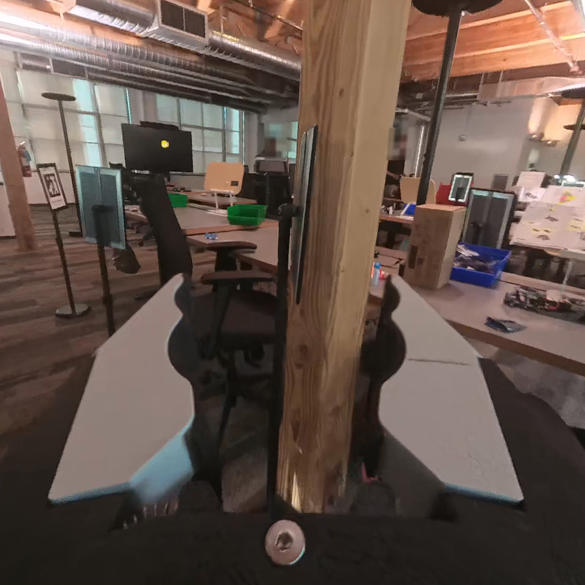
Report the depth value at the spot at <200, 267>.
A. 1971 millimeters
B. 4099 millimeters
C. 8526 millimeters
B. 4099 millimeters
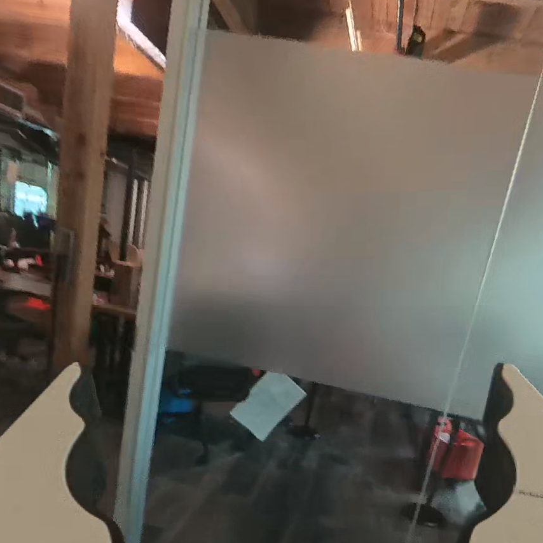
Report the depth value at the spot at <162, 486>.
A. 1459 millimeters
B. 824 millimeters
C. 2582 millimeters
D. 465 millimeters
C. 2582 millimeters
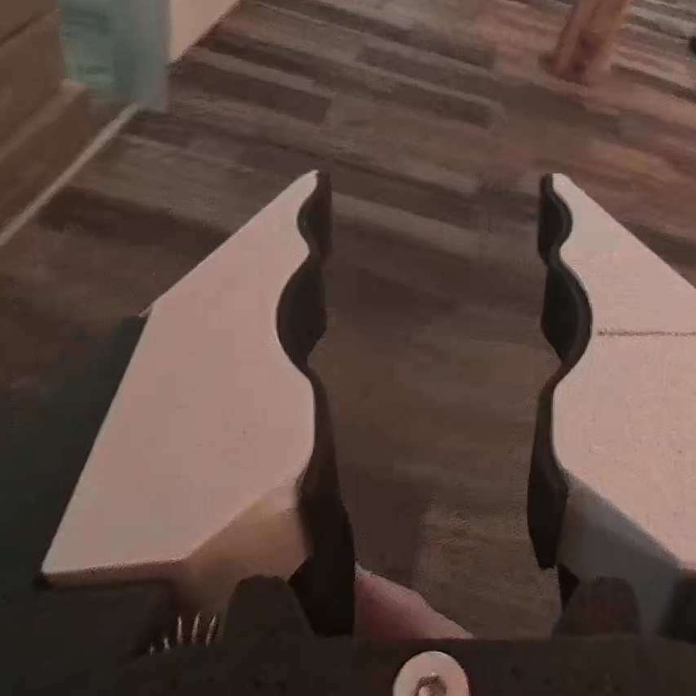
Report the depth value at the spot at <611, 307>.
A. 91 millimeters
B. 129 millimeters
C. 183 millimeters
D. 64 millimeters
A. 91 millimeters
